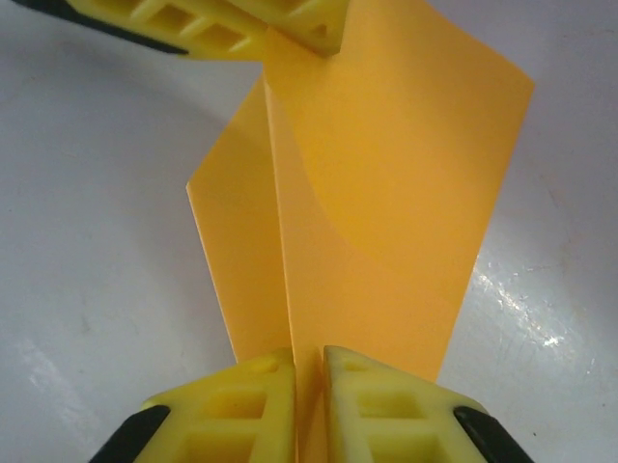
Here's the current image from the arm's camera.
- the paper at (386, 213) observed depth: 126 millimeters
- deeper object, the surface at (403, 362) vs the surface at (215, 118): The surface at (215, 118)
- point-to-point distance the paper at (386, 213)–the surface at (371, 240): 11 millimeters
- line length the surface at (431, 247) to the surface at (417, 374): 40 millimeters
